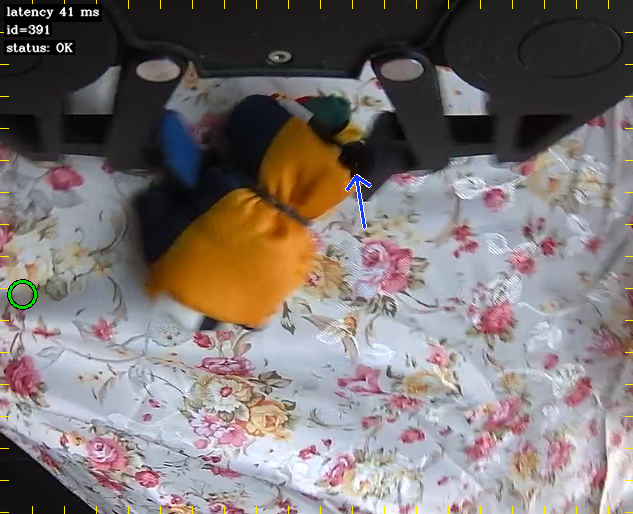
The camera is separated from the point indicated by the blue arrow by 115 mm.
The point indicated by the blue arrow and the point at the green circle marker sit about 151 mm from each other.
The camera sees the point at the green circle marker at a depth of 151 mm.
